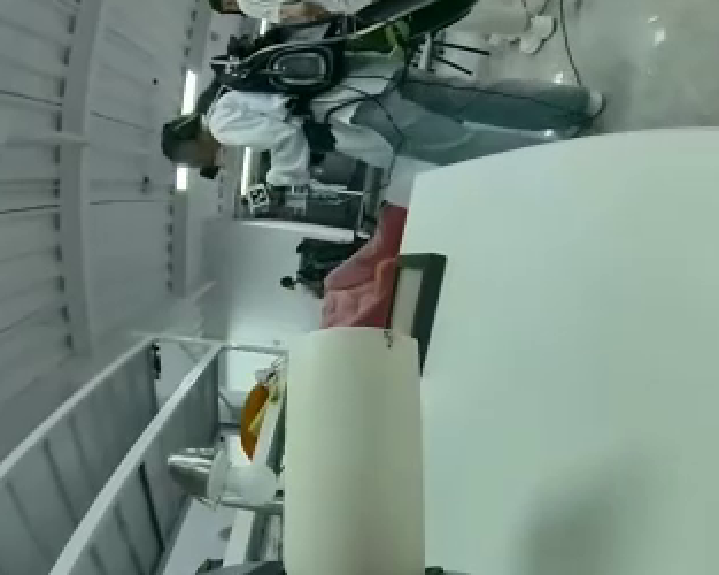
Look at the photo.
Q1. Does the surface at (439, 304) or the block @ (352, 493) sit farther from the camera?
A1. the surface at (439, 304)

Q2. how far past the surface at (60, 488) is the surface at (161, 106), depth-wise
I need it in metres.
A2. approx. 2.48 meters

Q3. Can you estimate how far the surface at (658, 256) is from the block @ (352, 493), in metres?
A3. approx. 0.12 meters

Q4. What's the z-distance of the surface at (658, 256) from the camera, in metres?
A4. approx. 0.09 meters

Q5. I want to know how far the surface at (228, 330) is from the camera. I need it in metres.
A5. approx. 5.36 meters

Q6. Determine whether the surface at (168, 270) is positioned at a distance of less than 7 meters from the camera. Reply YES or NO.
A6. YES

